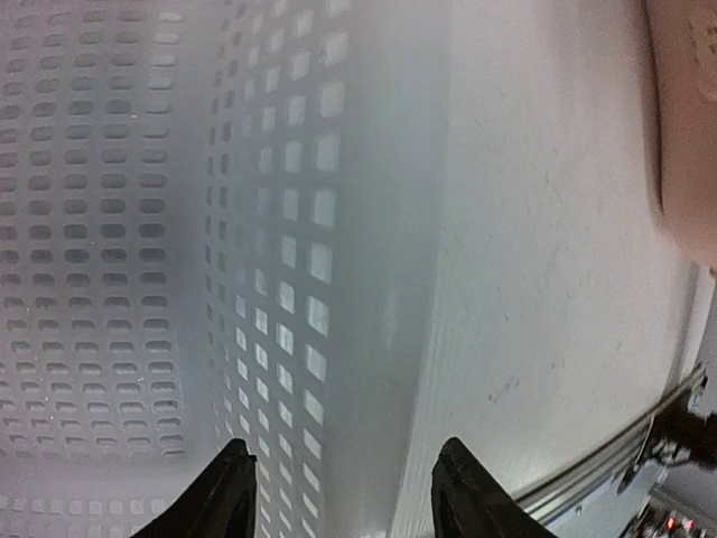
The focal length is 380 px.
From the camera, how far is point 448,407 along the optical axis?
0.223 meters

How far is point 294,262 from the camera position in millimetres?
165

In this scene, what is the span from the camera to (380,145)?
0.561 feet

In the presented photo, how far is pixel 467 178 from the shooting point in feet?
0.639

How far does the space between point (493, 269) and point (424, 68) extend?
119 millimetres

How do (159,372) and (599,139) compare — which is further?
(599,139)

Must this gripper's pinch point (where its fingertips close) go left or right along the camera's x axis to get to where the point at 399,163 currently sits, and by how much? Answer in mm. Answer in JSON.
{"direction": "right", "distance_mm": 25}

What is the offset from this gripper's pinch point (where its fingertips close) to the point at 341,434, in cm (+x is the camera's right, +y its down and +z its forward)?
(-0.3, 4.0, 10.1)

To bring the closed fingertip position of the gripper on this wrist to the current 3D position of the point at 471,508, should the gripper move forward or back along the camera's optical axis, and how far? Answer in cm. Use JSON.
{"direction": "back", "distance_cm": 2.7}

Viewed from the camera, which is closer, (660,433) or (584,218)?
(584,218)

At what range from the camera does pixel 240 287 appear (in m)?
0.158

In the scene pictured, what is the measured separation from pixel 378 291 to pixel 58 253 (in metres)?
0.146

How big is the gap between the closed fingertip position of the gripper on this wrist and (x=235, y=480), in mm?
30

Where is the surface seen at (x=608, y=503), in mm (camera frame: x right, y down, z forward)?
(417, 386, 431)

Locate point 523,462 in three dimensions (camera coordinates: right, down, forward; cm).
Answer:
(15.3, 17.5, 28.1)

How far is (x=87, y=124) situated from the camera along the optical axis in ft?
0.392

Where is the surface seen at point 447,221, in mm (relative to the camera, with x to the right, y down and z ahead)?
(51, -22, 194)

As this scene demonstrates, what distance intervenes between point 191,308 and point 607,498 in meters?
0.633

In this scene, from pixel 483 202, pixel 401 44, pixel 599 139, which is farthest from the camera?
pixel 599 139

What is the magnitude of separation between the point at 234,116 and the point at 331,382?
13.2cm

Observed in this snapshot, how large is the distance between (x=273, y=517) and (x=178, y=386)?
4.09 inches

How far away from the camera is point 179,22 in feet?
0.410

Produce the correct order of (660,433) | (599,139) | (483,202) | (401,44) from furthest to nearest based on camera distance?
(660,433) → (599,139) → (483,202) → (401,44)

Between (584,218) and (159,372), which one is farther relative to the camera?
(584,218)

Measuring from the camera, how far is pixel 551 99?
213 mm

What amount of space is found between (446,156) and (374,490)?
0.666 feet

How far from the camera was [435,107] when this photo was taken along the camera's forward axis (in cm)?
17.9
